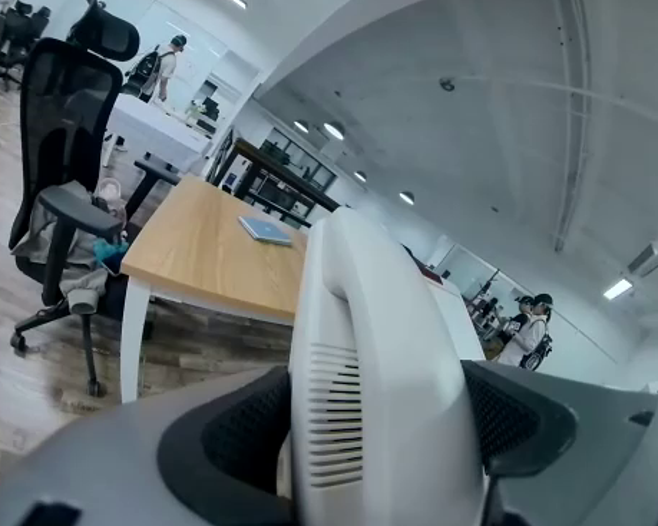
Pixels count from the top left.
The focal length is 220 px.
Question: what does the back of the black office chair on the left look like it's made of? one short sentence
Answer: It looks like black mesh fabric on a plastic frame.

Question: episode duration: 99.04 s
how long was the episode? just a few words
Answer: 99.04 s

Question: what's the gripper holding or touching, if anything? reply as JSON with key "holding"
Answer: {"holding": "white plastic device with a looped handle and vent slots"}

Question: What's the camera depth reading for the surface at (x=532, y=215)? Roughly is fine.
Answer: The depth of the surface at (x=532, y=215) is 11 feet.

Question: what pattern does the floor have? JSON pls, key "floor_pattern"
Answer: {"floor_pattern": "wood-grain planks"}

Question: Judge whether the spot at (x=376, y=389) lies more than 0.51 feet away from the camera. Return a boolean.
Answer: False

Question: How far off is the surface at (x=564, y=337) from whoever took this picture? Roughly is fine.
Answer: By my estimate, the surface at (x=564, y=337) is 10 feet from the camera.

